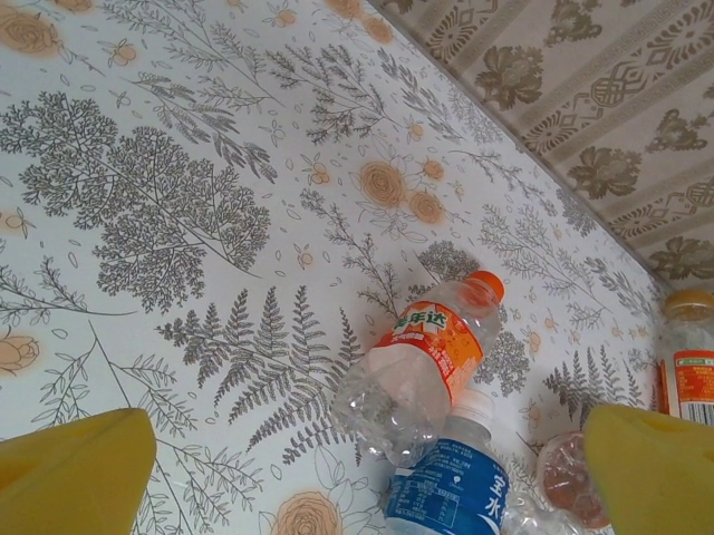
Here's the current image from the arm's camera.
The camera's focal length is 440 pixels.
- What's the spatial distance between the spot at pixel (0, 180) and the spot at pixel (514, 396) in cm? Return JSON.
- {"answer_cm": 35.4}
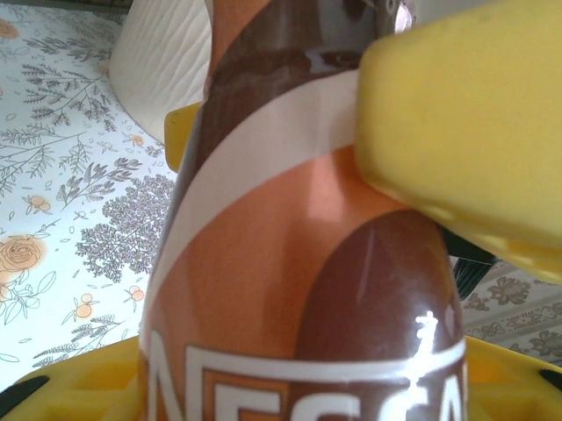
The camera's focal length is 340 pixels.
- What's the spatial distance between the spot at pixel (26, 297) and the spot at pixel (130, 59) in cm? Return JSON.
- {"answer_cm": 28.1}
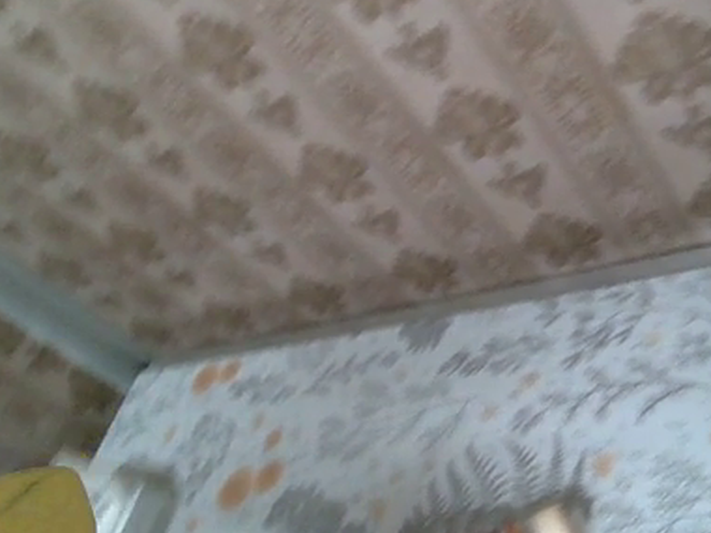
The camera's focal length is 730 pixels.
- What's the spatial distance between the spot at pixel (556, 266) and the spot at pixel (663, 500) in cm? Return JSON.
- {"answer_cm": 23.4}
